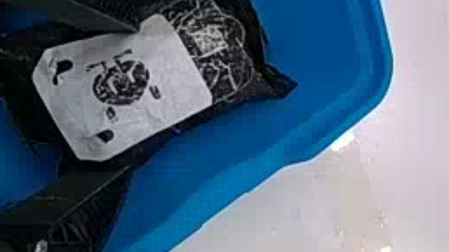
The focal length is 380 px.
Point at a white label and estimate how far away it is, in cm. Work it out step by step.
Pixel: (120, 84)
Edges: (52, 118), (184, 49)
Span in the image = √((184 - 52)² + (118 - 49)²) = 149 px
True span ≈ 6.1 cm
Depth = focal length × true span / span in the image = 380 × 6.1 / 149 = 15.6 cm
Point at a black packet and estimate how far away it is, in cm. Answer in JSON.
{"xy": [207, 7], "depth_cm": 17.9}
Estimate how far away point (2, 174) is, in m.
0.17
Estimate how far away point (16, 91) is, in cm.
15.7
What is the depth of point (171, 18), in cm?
17.1
